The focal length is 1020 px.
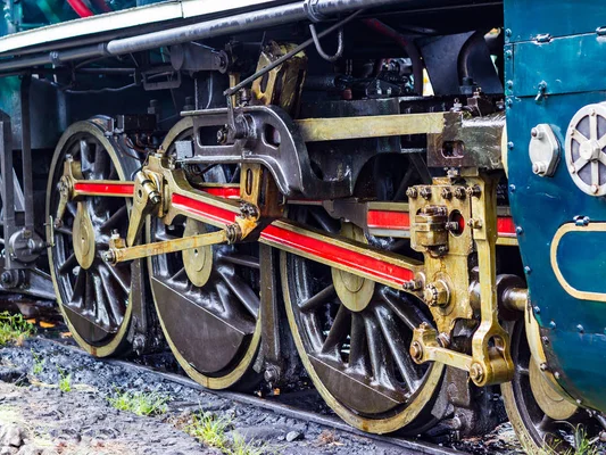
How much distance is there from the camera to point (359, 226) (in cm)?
429

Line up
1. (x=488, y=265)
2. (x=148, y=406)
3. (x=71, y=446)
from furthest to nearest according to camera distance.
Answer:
1. (x=148, y=406)
2. (x=71, y=446)
3. (x=488, y=265)

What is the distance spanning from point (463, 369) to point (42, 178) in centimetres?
483

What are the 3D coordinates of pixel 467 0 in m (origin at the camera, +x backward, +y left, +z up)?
(-3.85, -0.62, 0.85)

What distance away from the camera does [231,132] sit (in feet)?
14.5

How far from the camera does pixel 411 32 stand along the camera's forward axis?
14.9 ft

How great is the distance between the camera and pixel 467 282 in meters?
3.54

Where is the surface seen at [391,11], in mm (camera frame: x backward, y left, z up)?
(-4058, -352, 856)

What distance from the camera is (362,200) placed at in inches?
168

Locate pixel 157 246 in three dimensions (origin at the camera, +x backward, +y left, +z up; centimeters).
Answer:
(-507, 72, -9)

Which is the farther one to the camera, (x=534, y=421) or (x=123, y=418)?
(x=123, y=418)

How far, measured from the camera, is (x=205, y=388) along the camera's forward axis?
5316mm

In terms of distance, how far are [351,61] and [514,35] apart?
6.74 ft

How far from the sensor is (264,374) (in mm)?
4838

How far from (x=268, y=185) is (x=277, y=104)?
354 millimetres

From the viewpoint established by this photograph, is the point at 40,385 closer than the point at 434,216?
No

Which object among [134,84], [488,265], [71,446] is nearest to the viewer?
[488,265]

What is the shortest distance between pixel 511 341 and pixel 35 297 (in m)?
5.51

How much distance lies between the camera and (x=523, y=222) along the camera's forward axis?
307cm

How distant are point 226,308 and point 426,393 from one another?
1.45 m

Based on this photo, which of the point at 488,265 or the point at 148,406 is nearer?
the point at 488,265

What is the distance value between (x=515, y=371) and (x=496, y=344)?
0.36 meters

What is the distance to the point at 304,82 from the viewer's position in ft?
14.8
